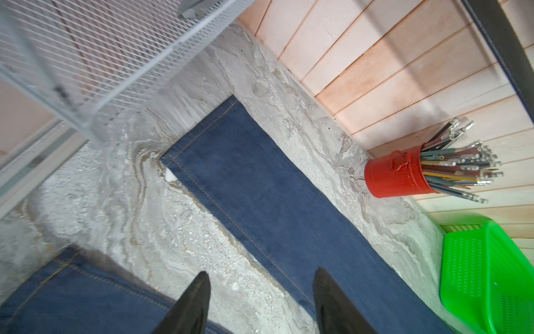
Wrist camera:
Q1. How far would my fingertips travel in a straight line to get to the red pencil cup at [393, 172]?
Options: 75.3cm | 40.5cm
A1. 40.5cm

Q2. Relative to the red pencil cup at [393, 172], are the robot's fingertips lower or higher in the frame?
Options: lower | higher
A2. lower

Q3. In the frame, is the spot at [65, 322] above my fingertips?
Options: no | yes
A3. no

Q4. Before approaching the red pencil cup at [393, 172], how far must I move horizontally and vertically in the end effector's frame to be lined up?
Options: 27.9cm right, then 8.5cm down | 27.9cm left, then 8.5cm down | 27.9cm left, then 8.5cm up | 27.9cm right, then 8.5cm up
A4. 27.9cm right, then 8.5cm down

